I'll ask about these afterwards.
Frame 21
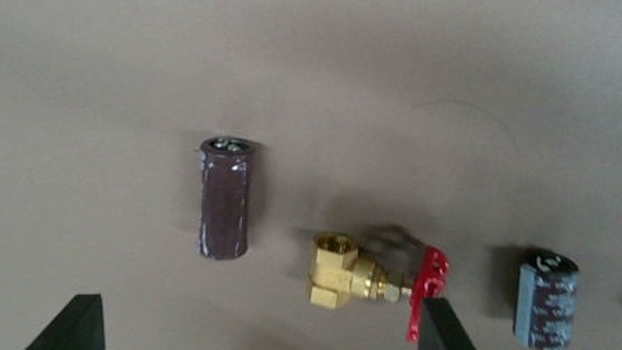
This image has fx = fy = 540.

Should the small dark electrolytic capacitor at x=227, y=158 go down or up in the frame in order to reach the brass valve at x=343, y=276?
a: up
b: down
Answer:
b
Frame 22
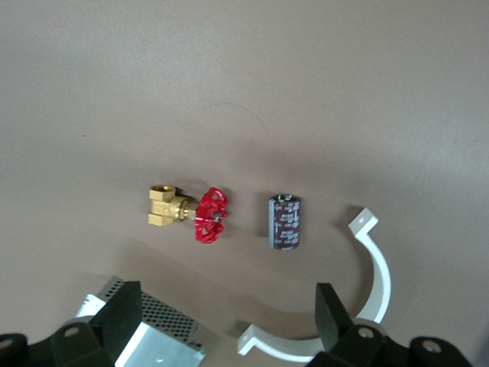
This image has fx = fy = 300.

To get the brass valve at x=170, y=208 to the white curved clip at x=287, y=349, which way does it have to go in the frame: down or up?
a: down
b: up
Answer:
a
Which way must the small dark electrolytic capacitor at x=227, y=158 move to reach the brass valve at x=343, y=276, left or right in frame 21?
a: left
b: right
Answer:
b
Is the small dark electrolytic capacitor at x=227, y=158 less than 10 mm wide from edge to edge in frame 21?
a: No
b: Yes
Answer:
a
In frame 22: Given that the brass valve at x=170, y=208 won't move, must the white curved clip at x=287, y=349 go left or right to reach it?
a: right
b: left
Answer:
b
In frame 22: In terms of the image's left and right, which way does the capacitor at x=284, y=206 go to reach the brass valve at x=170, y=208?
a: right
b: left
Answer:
b
